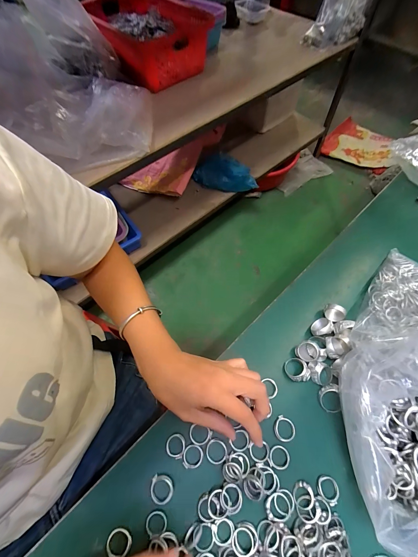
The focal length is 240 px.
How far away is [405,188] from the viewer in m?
0.421

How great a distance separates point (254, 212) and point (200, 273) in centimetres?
43.4

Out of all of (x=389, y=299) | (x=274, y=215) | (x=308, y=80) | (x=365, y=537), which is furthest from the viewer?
(x=308, y=80)

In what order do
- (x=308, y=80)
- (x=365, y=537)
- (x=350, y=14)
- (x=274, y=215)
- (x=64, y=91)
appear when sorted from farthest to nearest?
(x=308, y=80)
(x=274, y=215)
(x=350, y=14)
(x=64, y=91)
(x=365, y=537)

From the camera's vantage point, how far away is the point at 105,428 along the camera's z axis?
1.176 feet

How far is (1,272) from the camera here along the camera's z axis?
0.550 feet

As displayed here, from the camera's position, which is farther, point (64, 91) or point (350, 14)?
point (350, 14)

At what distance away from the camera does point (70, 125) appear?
2.287 feet

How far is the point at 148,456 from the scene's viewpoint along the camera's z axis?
0.277m

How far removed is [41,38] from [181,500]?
1098 millimetres

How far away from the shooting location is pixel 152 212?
1062 millimetres

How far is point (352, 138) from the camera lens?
1448 mm

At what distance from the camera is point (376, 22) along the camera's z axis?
73.23 inches

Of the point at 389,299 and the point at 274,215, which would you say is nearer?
the point at 389,299

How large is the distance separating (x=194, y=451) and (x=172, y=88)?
0.996 m

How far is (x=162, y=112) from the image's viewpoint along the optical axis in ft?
2.393

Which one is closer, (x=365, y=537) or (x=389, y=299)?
(x=365, y=537)

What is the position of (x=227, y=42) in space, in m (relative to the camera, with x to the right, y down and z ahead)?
(0.073, -0.934, 0.970)

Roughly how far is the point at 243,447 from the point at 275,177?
4.273 feet

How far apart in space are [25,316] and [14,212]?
0.077 metres

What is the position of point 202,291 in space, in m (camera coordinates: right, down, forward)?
(-0.032, 0.064, 1.194)

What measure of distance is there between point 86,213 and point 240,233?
1.023 m

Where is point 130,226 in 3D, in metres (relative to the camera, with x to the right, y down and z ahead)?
(-0.300, -0.197, 0.935)
